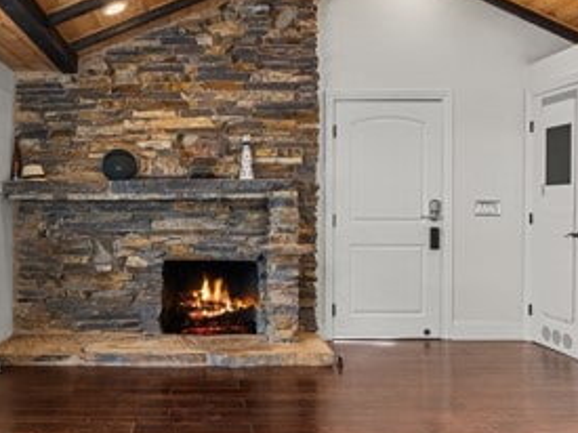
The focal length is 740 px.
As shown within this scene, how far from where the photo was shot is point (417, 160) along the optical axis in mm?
6279

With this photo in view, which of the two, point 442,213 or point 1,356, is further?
point 442,213

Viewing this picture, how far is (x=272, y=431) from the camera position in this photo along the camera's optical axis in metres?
3.66

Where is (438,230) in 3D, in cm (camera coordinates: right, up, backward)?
(118, -11, -632)

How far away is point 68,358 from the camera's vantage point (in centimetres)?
488

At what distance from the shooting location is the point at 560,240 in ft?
19.5

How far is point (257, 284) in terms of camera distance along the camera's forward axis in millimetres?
5848

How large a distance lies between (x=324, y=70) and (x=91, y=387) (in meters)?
3.20

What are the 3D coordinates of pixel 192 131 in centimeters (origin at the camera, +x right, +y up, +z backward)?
(-76, 66, -572)

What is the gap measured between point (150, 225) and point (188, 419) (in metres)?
2.08

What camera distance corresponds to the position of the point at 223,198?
5556 mm

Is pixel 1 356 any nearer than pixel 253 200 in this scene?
Yes

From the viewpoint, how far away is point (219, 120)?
575 cm

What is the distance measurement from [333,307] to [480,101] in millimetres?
2053

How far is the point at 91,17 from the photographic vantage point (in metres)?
4.82

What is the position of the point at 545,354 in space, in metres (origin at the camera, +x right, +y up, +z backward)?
(1.85, -1.01, -5.86)

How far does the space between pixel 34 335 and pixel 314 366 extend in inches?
80.8

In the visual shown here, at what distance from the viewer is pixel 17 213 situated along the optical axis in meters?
5.39

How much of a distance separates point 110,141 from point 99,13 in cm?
111

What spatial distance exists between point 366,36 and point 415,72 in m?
0.49

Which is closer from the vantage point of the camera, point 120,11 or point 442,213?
point 120,11
